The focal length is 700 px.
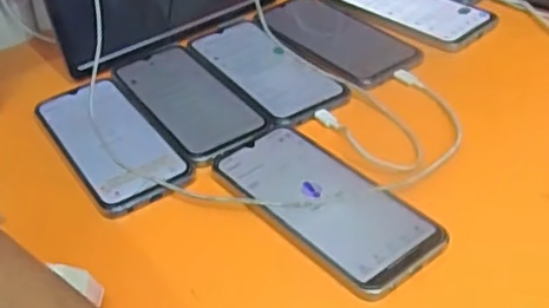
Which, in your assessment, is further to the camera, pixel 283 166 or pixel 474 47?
pixel 474 47

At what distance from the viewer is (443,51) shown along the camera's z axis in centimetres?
67.0

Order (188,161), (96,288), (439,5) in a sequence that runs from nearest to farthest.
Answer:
1. (96,288)
2. (188,161)
3. (439,5)

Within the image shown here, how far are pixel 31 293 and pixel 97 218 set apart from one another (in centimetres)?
27.4

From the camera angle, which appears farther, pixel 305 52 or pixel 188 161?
pixel 305 52

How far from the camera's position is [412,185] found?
522mm

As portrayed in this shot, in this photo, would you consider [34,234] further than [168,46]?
No

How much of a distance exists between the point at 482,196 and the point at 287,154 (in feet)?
0.471

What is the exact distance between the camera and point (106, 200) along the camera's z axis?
1.718ft

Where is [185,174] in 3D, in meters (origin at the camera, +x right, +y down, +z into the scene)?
(-0.070, 0.015, 0.547)

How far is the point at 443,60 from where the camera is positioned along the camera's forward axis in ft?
2.145

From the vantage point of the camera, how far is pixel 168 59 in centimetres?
67.3

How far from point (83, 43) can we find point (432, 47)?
328 mm

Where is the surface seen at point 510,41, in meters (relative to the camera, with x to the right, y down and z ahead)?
(0.218, -0.106, 0.675)

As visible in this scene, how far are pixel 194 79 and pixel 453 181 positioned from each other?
0.830ft

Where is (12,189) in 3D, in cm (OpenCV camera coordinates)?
(-20.8, 2.8, 54.1)

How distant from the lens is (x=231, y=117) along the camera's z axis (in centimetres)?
59.9

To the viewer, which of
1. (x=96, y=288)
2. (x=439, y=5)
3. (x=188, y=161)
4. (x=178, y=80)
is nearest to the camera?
(x=96, y=288)

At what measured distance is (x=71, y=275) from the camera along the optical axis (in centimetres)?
42.9

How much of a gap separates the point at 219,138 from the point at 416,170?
15.7 cm

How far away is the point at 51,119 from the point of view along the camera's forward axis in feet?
1.979

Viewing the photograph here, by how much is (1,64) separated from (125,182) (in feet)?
0.815

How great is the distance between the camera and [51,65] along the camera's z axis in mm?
686
